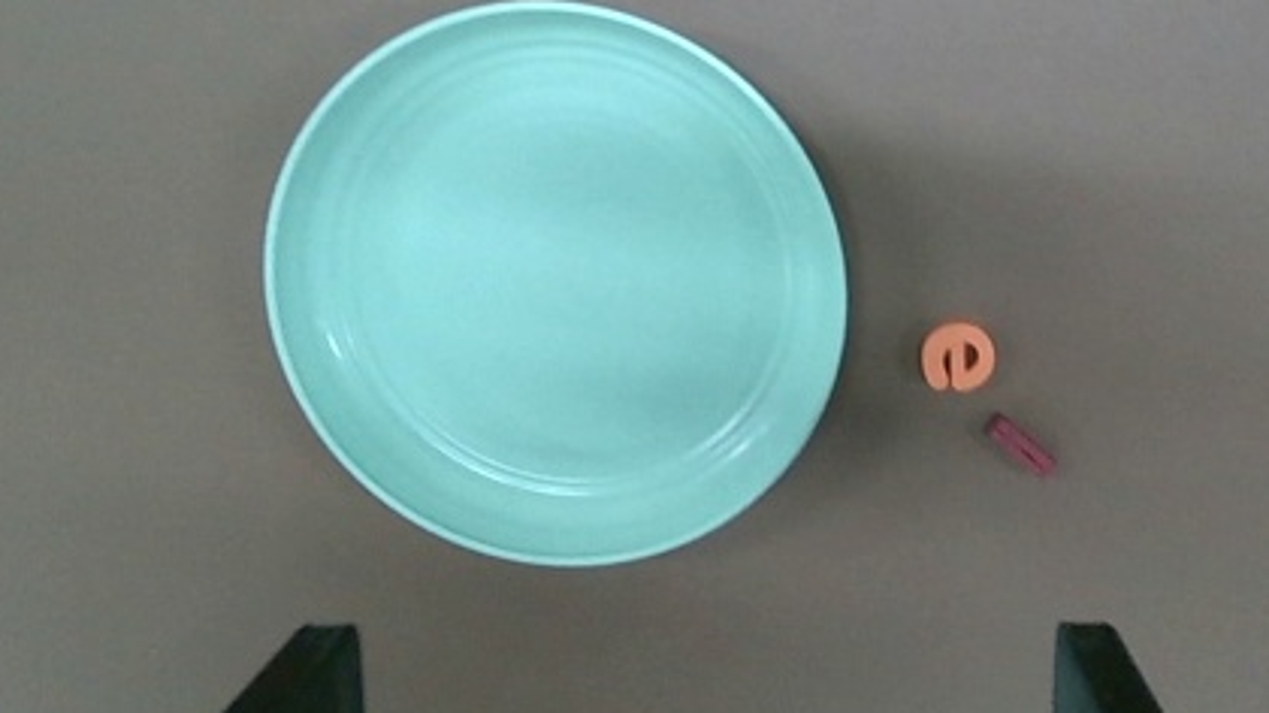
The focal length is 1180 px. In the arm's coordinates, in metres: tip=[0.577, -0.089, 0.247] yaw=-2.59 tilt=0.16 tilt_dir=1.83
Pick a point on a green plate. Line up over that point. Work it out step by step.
Green plate: pixel (557, 255)
Where the gripper would land: (788, 219)
Error right in the image ≈ -0.082 m
Error up in the image ≈ -0.014 m
Image right, in the arm's axes = (cos(yaw), sin(yaw)) = (cos(-2.59), sin(-2.59)) = (-0.852, -0.524)
Image up, in the arm's axes = (-sin(yaw), cos(yaw)) = (0.524, -0.852)
Move = error right × image right + error up × image up = -0.082 × (-0.852, -0.524) + (-0.014) × (0.524, -0.852) = (0.063, 0.055) m
Target = tip + move = (0.577, -0.089) + (0.063, 0.055) = (0.640, -0.034) m
Distance to move = √(0.063² + 0.055²) = 0.084 m
Lined up before moving (within 0.02 m)? 0.084 ≥ 0.02, so no
